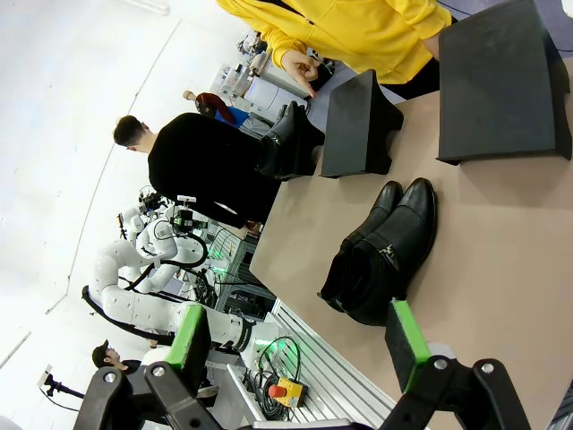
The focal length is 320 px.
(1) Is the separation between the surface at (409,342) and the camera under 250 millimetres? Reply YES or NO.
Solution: YES
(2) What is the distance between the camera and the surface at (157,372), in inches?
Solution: approx. 3.8 inches
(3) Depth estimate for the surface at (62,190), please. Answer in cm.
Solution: approx. 464.5 centimetres
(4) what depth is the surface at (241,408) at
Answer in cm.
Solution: approx. 107.9 centimetres
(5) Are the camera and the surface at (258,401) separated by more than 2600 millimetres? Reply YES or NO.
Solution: NO
